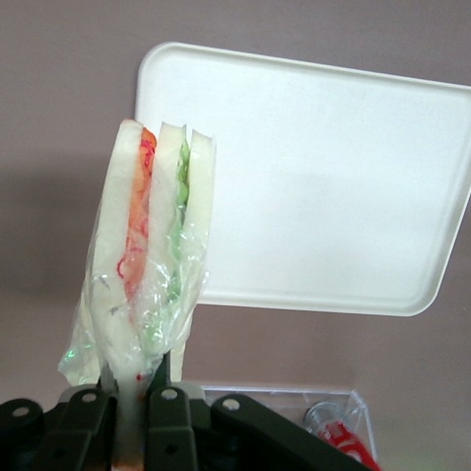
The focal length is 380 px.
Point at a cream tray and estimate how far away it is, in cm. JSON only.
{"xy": [333, 186], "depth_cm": 42.3}
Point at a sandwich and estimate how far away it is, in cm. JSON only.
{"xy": [151, 245], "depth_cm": 14.0}
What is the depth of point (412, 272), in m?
0.465
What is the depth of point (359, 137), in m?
0.409
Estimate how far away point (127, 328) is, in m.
0.129
